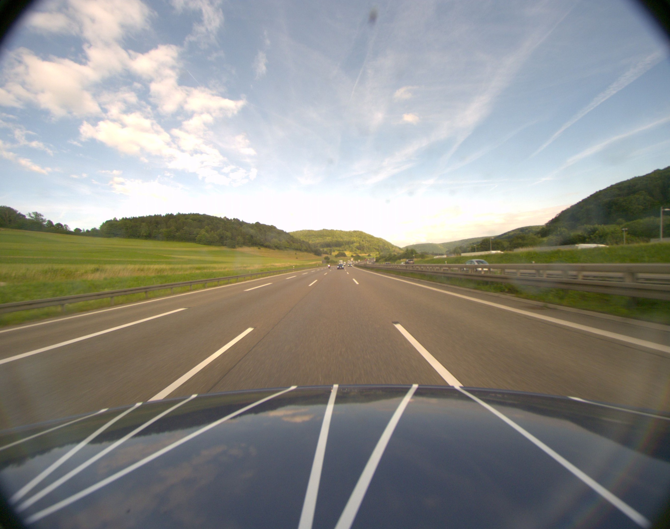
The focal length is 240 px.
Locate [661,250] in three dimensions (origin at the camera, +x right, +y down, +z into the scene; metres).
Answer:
(28.96, -1.44, 20.97)

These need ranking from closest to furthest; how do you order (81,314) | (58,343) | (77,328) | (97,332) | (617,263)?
(58,343) → (97,332) → (77,328) → (81,314) → (617,263)

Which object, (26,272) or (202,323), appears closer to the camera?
(202,323)

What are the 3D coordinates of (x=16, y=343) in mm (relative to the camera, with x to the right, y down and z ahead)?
(-8178, 1943, 6015)

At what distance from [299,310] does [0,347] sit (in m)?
7.46

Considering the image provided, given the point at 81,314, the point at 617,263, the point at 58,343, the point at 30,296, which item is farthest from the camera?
the point at 617,263

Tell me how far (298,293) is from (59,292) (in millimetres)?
14826

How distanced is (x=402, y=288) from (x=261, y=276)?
23562mm

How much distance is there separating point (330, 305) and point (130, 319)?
705cm

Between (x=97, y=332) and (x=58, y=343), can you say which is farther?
(x=97, y=332)

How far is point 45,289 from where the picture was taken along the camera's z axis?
14.4 metres

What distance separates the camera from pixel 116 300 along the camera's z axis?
13343 mm

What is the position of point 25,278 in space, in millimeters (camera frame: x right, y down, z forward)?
(-31306, 1132, 23720)

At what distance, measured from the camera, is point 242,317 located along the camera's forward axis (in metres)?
7.67

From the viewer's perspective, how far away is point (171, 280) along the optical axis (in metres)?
24.0

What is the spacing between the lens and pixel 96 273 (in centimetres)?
2855

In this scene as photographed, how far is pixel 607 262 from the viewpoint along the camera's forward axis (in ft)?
79.3

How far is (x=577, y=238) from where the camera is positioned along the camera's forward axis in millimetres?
75017

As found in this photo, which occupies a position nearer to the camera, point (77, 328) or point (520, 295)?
point (77, 328)

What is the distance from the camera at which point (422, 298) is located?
1051 centimetres

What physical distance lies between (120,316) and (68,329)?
1.92 meters

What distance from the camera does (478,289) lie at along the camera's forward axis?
11.5m

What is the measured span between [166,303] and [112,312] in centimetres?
199
